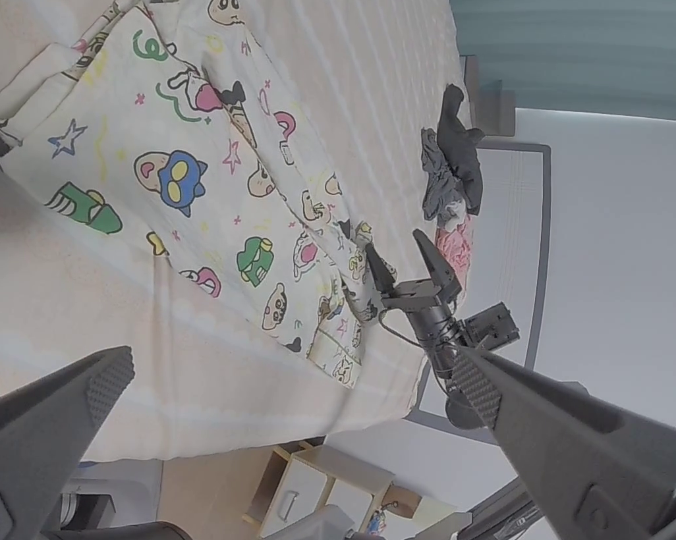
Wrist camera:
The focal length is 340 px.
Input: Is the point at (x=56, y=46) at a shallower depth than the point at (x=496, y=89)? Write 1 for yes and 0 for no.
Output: 1
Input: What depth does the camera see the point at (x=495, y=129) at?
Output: I'd say 175.9 centimeters.
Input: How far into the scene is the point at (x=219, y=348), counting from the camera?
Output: It's 29.6 centimeters away.
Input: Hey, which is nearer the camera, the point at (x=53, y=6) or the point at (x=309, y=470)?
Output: The point at (x=53, y=6) is nearer.
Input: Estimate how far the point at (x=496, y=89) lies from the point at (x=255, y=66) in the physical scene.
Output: About 208.1 centimeters apart.
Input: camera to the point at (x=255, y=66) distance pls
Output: The camera is 22.4 centimeters from the point at (x=255, y=66).
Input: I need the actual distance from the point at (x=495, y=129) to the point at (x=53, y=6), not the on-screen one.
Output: Best guess: 206.7 centimeters.
